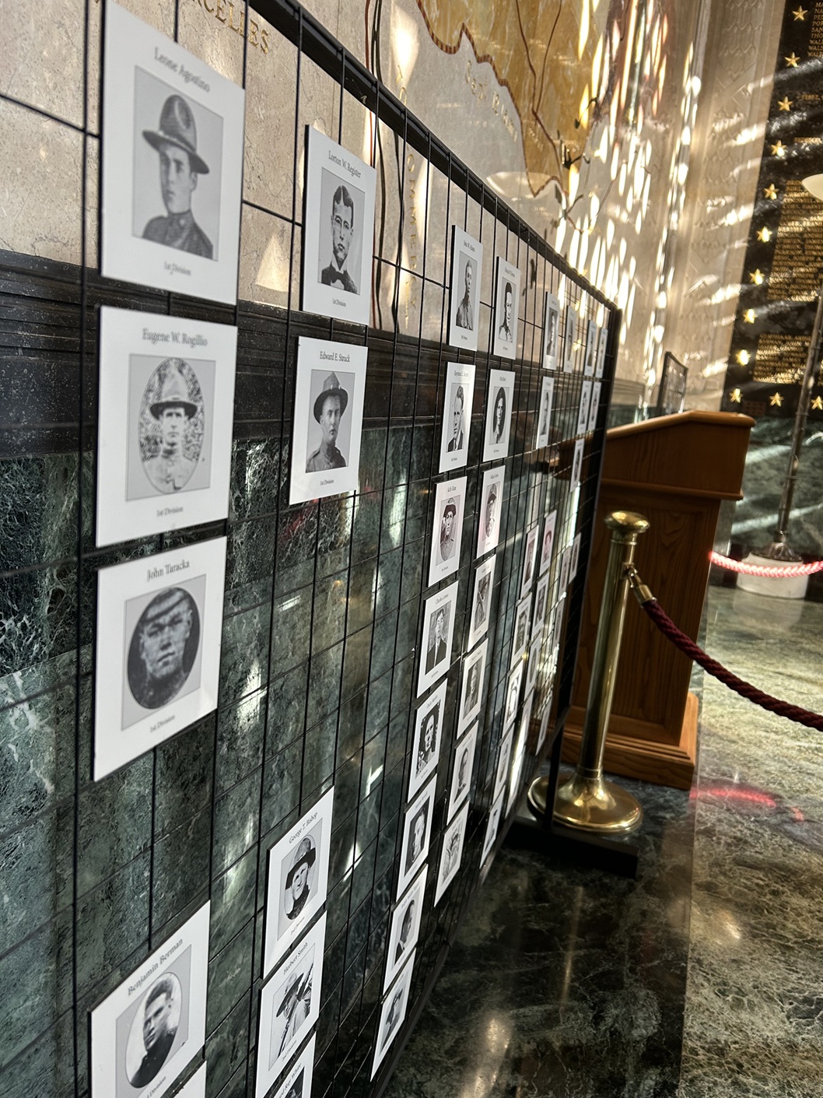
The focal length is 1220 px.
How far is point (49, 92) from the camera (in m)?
1.266
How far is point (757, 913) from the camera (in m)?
3.500
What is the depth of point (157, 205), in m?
0.924
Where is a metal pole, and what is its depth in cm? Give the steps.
Pixel: (587, 774)
Edge pixels: (592, 829), (622, 510)
Size in pixels = √((622 − 592)² + (829 − 510)²) = 320 px
Actual size ≈ 102.9 cm
Distance from the camera = focal length × actual size ÷ size in pixels = 1220 × 102.9 ÷ 320 = 392.3 cm
